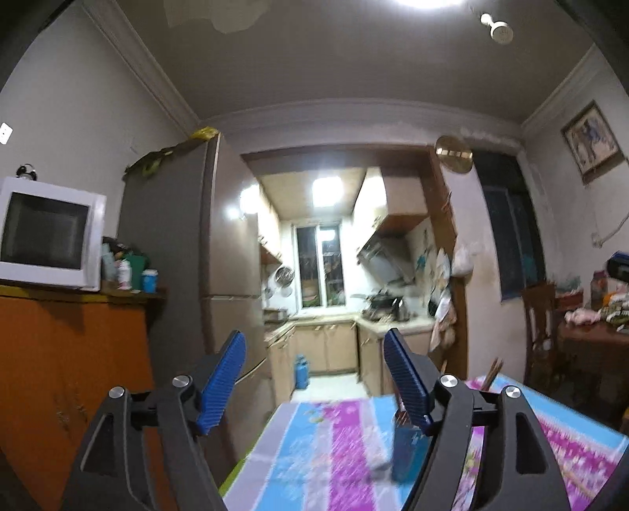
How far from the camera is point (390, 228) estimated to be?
2.191m

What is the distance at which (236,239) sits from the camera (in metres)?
1.057

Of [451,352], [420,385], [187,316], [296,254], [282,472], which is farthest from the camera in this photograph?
[296,254]

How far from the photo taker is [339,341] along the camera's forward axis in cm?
306.2

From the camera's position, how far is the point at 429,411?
0.231 feet

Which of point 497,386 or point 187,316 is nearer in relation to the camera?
point 497,386

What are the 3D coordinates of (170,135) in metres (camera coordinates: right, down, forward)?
(-1.044, -0.960, 1.342)

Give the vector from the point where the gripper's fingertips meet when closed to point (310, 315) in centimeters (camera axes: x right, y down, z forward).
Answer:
(-5.3, 65.7, 337.8)

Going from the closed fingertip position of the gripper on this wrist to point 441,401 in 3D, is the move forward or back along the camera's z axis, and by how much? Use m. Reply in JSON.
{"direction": "back", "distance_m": 0.056}

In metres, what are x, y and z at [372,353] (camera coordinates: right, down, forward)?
(0.503, 0.737, 1.951)

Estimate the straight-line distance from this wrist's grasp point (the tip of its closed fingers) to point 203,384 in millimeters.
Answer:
67

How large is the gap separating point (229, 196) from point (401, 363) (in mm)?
1050

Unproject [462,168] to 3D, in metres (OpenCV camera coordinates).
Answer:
(1.170, -0.781, 1.525)

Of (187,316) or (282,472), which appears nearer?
(282,472)

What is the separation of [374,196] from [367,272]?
1694mm

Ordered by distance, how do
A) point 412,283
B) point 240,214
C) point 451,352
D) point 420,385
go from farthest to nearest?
point 412,283, point 451,352, point 240,214, point 420,385

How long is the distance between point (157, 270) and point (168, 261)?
72 mm

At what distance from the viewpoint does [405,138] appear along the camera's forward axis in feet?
5.183

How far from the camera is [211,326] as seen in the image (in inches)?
31.11

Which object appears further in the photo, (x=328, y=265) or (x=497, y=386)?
(x=328, y=265)

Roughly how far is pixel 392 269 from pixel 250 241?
1840mm

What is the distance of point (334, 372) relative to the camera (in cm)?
304.9

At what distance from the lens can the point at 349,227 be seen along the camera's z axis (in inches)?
149.53

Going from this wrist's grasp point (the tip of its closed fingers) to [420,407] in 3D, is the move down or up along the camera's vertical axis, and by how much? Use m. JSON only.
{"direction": "down", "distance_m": 0.019}

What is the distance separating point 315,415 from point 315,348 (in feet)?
8.376

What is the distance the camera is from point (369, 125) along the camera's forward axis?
5.272ft

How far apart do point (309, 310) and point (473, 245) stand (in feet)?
8.652
